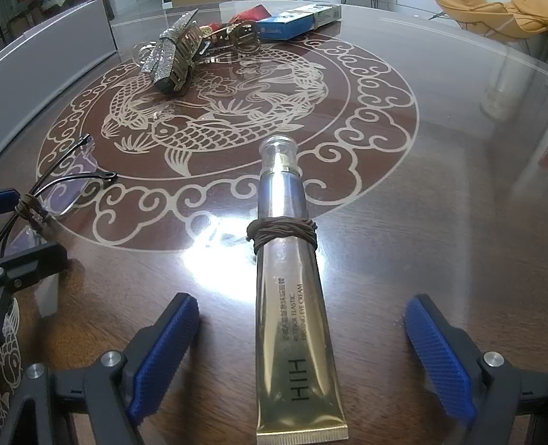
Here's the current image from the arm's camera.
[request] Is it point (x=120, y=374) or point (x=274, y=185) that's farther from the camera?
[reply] point (x=274, y=185)
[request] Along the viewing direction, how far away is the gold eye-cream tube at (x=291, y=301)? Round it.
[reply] about 11 centimetres
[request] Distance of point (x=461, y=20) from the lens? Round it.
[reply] about 117 centimetres
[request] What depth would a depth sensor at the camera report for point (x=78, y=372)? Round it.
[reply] about 7 centimetres
